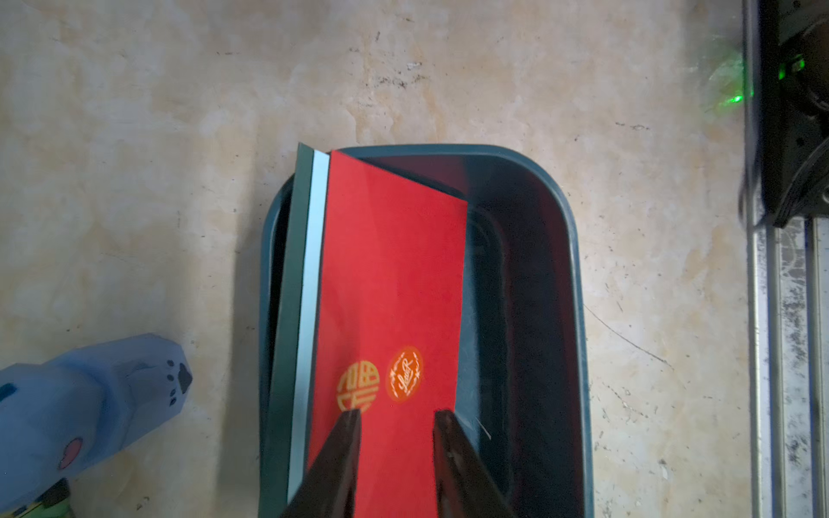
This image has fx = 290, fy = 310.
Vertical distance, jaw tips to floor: 117 mm
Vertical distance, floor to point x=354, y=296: 74 mm
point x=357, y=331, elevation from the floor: 73 mm
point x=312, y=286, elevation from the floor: 87 mm
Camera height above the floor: 216 mm
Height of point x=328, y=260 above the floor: 83 mm
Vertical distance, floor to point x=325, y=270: 84 mm
